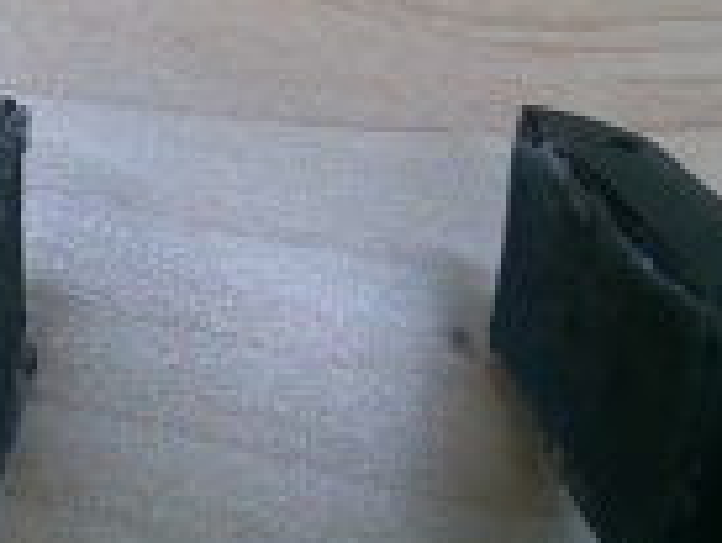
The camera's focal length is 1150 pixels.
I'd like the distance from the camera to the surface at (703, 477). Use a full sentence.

The camera sees the surface at (703, 477) at a depth of 72 mm.

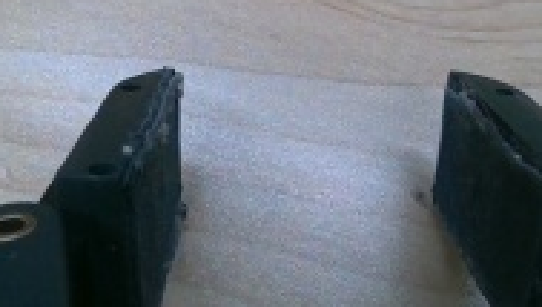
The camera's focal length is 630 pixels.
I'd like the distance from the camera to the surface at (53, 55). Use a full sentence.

The camera sees the surface at (53, 55) at a depth of 121 mm.

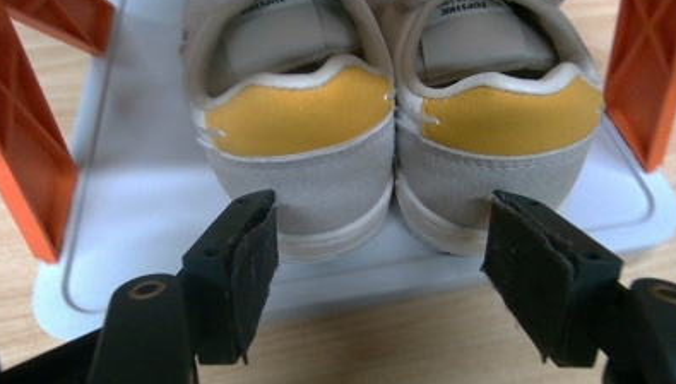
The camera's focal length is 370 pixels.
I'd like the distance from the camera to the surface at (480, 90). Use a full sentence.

The camera sees the surface at (480, 90) at a depth of 85 mm.

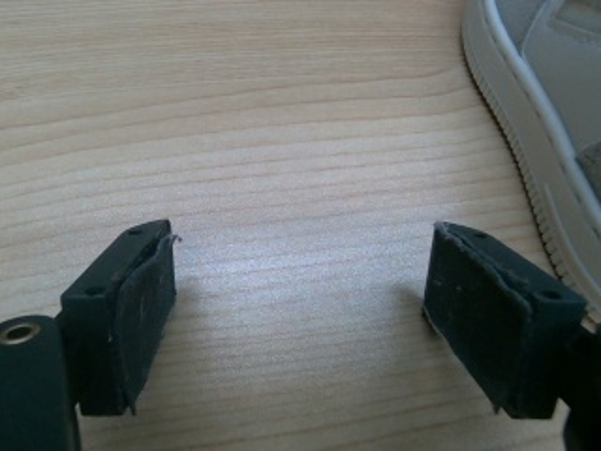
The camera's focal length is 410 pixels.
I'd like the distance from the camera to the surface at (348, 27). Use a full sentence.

The camera sees the surface at (348, 27) at a depth of 166 mm.

